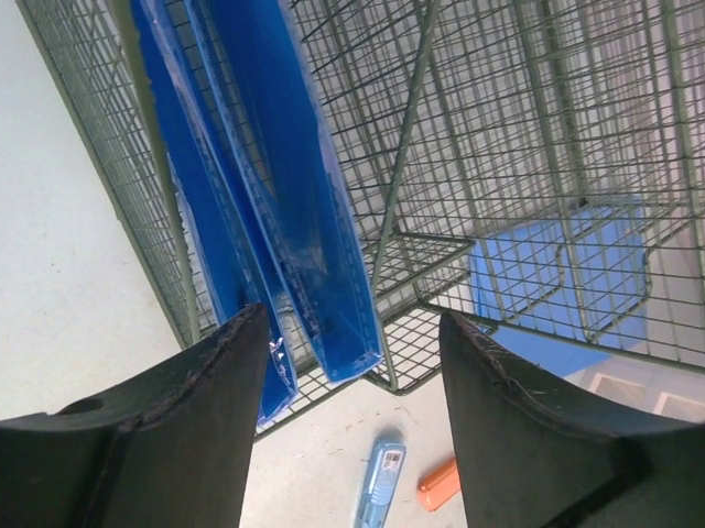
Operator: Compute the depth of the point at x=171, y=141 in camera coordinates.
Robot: 13.7 cm
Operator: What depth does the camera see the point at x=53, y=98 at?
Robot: 25.5 cm
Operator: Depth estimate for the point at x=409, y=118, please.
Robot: 16.8 cm
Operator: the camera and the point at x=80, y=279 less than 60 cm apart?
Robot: yes
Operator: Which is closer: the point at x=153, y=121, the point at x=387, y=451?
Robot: the point at x=153, y=121
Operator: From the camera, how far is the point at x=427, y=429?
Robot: 40.0 cm
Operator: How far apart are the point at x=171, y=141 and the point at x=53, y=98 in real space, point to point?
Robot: 17.0 cm
